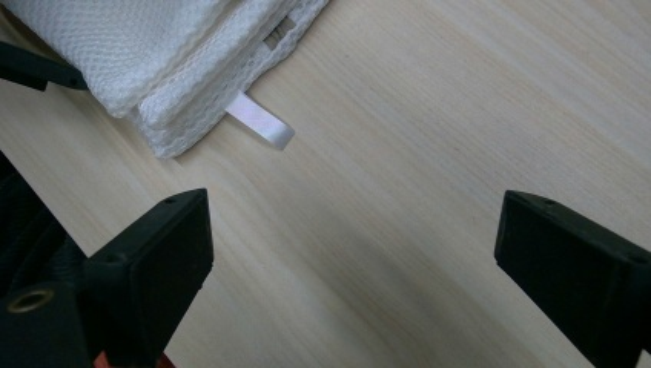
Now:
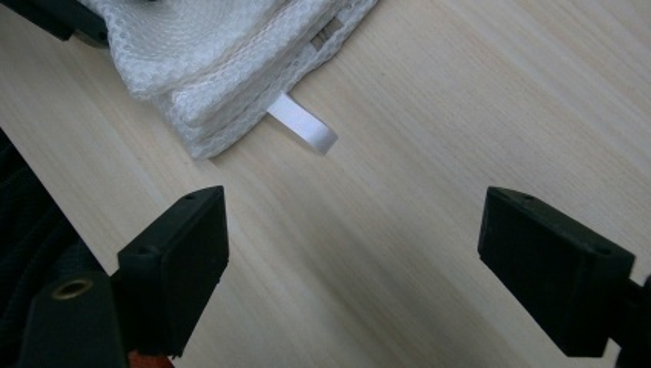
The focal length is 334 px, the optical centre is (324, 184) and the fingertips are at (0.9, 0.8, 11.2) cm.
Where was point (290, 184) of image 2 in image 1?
[253, 179]
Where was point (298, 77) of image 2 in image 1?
[254, 76]
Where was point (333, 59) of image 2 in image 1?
[289, 57]
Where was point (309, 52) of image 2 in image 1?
[263, 52]
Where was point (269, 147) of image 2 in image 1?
[230, 144]
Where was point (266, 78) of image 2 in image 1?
[223, 79]
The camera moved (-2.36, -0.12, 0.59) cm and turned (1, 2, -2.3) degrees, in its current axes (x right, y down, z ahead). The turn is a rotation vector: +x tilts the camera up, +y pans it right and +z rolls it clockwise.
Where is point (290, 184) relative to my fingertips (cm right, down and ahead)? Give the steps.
Same point in image 1: (253, 179)
Lens distortion: small
With the camera's turn undone = (253, 179) rotated by (-1, -2, 2.3) degrees = (241, 182)
Disparity in x = 241 − 290 = -49 px
Pixels from centre = 241 − 324 = -83 px
Depth = (focal length × move right − pixels from centre × move ahead) / disparity = (334 × (-2.36) − (-83) × 0.59) / (-49) = (-788.24 − (-48.97)) / (-49) = -739.27 / (-49) = 15.1 cm
Right of the camera = (x − centre x) × depth / focal length = (290 − 324) × 15.1 / 334 = -1.5 cm
Down from the camera = (y − centre y) × depth / focal length = (184 − 184) × 15.1 / 334 = 0.0 cm
Offset = (right, down, depth) − fingertips = (-1.5, 0.0, 15.1) − (0.9, 0.8, 11.2) = (-2.4, -0.8, 3.9) cm
If I closed now, would that point be between the fingertips? no
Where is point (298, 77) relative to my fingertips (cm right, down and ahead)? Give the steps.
Same point in image 1: (254, 76)
Lens distortion: small
With the camera's turn undone = (254, 76) rotated by (-1, -2, 2.3) degrees = (246, 79)
Disparity in x = 246 − 298 = -52 px
Pixels from centre = 246 − 324 = -78 px
Depth = (focal length × move right − pixels from centre × move ahead) / disparity = (334 × (-2.36) − (-78) × 0.59) / (-52) = (-788.24 − (-46.02)) / (-52) = -742.22 / (-52) = 14.3 cm
Right of the camera = (x − centre x) × depth / focal length = (298 − 324) × 14.3 / 334 = -1.1 cm
Down from the camera = (y − centre y) × depth / focal length = (77 − 184) × 14.3 / 334 = -4.6 cm
Offset = (right, down, depth) − fingertips = (-1.1, -4.6, 14.3) − (0.9, 0.8, 11.2) = (-2.0, -5.4, 3.1) cm
If I closed now, would that point be between the fingertips? no
